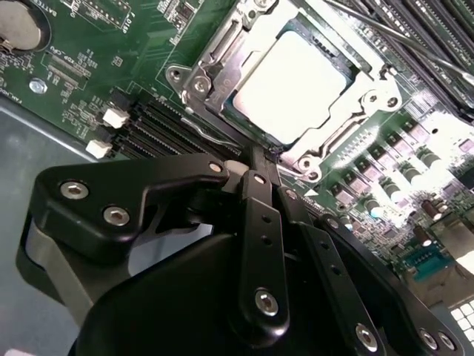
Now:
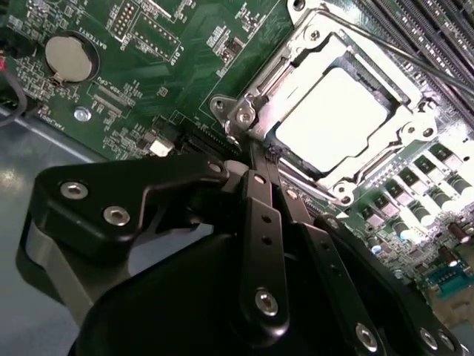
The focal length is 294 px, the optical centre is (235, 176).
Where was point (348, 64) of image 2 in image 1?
[302, 27]
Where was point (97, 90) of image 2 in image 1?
[51, 61]
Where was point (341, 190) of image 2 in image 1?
[306, 164]
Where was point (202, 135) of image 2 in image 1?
[160, 106]
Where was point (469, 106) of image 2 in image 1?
[432, 74]
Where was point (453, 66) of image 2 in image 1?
[413, 30]
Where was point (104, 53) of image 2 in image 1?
[55, 20]
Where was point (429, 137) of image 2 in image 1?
[393, 107]
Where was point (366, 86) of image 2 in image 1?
[323, 52]
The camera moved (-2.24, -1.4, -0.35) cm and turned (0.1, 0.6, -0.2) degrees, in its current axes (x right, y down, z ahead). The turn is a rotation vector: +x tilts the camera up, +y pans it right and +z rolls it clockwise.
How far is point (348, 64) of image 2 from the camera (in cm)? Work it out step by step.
Match in image 1: (302, 27)
Lens distortion: small
With the camera's turn undone = (302, 27) rotated by (-0.1, -0.6, 0.2) degrees = (299, 28)
Shift in x = 299 - 348 = -49 px
Pixels from centre = 299 - 235 = 64 px
Depth = (focal length · move right - pixels from centre · move ahead) / shift = (294 · (-2.24) - 64 · (-0.35)) / (-49) = (-658.56 - (-22.4)) / (-49) = -636.16 / (-49) = 13.0 cm
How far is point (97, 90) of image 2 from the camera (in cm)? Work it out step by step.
Match in image 1: (51, 61)
Lens distortion: small
With the camera's turn undone = (51, 61) rotated by (-0.1, -0.6, 0.2) degrees = (47, 60)
Shift in x = 47 - 97 = -50 px
Pixels from centre = 47 - 235 = -188 px
Depth = (focal length · move right - pixels from centre · move ahead) / shift = (294 · (-2.24) - (-188) · (-0.35)) / (-50) = (-658.56 - 65.8) / (-50) = -724.36 / (-50) = 14.5 cm
